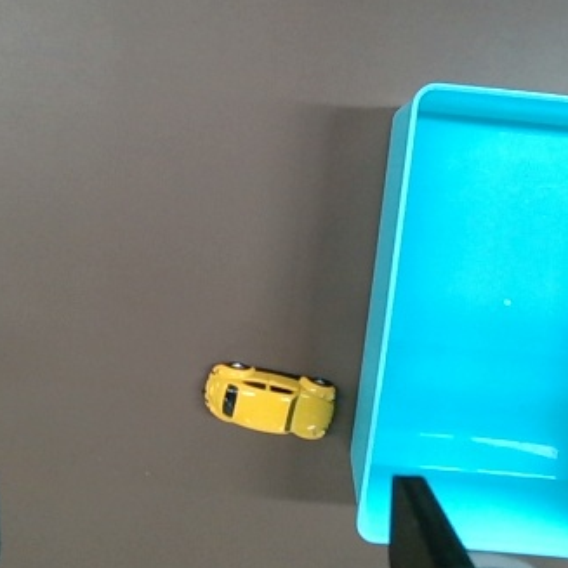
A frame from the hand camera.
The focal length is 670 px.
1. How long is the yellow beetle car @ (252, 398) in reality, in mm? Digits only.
104
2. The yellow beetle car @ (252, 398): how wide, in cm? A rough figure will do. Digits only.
5
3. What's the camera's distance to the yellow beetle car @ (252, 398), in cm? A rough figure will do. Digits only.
53
